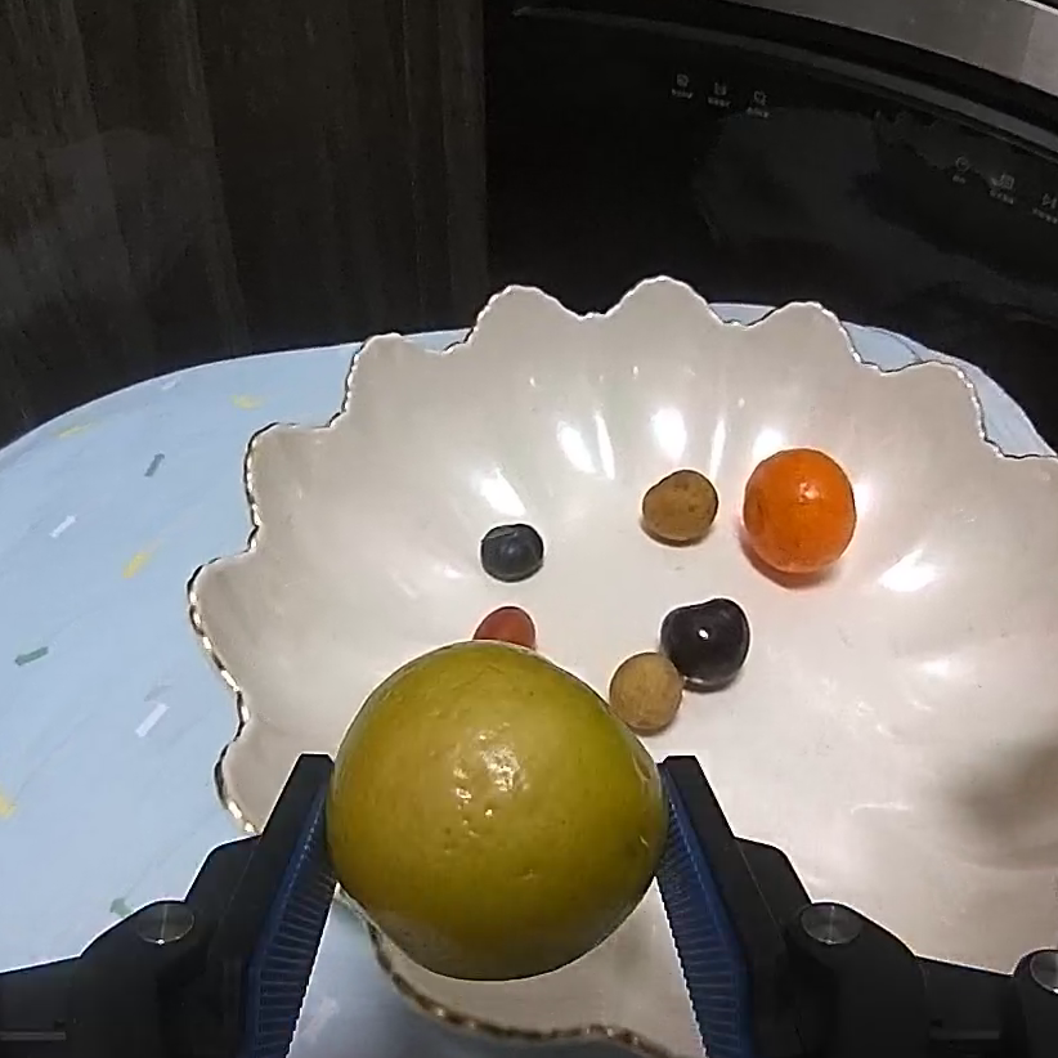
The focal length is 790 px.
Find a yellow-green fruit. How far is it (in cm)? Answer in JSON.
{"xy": [493, 810], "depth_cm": 8.8}
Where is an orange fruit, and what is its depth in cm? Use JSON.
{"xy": [801, 496], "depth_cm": 25.3}
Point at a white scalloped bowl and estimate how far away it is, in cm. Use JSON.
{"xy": [908, 729], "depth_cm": 22.9}
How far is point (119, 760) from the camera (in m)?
0.24
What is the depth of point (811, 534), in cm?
25.5
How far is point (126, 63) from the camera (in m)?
0.36
